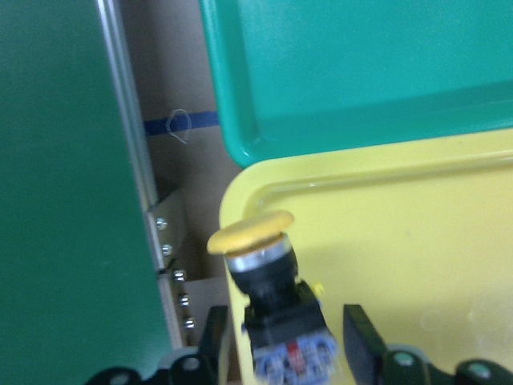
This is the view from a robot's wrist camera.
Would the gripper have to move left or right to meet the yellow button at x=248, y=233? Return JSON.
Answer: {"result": "left"}
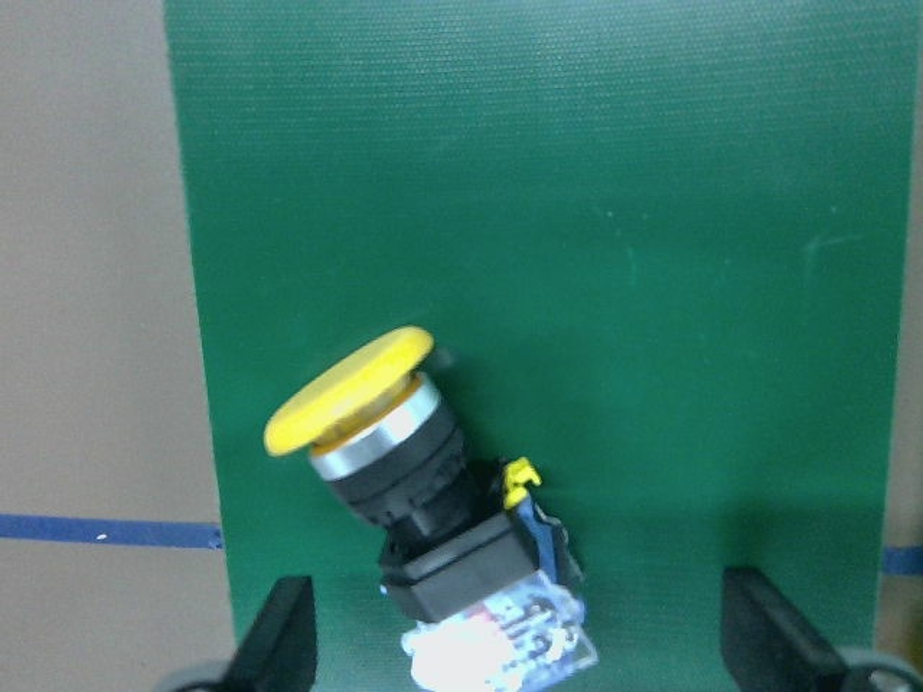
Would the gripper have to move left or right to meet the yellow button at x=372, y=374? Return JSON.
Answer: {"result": "left"}
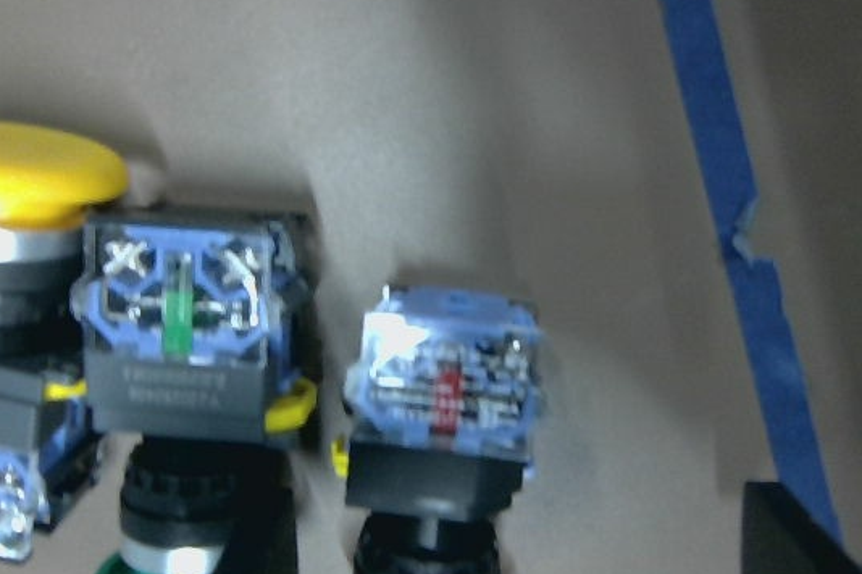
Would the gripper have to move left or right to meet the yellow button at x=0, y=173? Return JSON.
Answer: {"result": "left"}
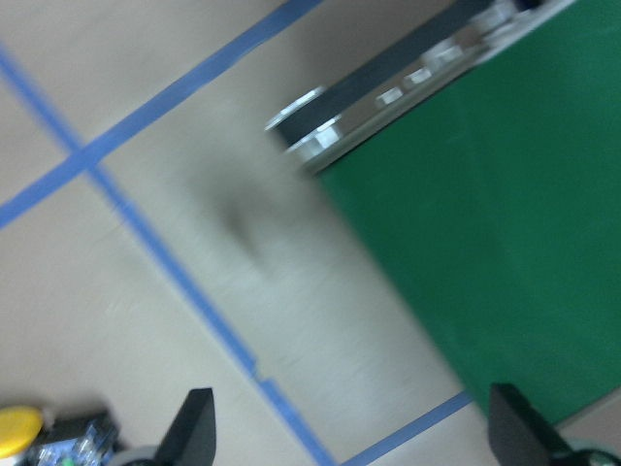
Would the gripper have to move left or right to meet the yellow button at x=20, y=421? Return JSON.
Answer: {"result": "left"}
